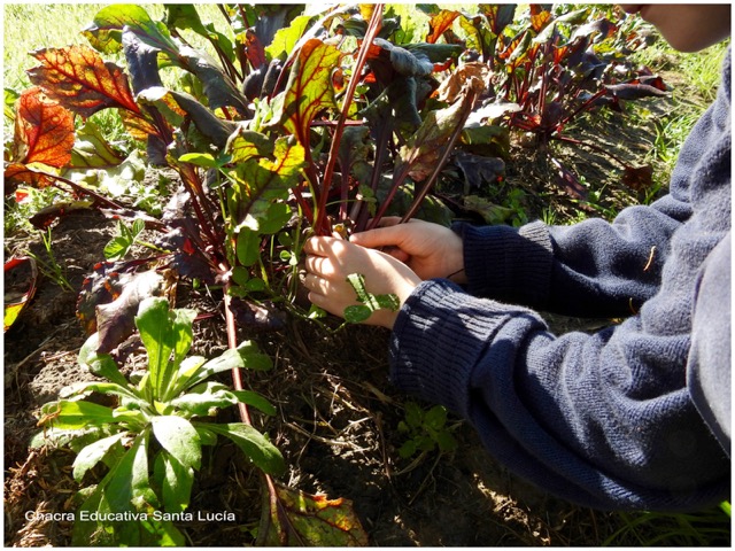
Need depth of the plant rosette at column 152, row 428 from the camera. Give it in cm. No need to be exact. The distance from the camera to the plant rosette at column 152, row 428 is 72 cm.
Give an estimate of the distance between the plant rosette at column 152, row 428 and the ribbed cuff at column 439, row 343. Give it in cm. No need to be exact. The distance separating the plant rosette at column 152, row 428 and the ribbed cuff at column 439, row 343 is roughly 23 cm.
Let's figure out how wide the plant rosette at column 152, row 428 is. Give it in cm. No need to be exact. The estimated width of the plant rosette at column 152, row 428 is 19 cm.
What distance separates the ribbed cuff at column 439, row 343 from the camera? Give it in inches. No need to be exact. The ribbed cuff at column 439, row 343 appears at a camera distance of 29 in.
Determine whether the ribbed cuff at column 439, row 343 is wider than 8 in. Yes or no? no
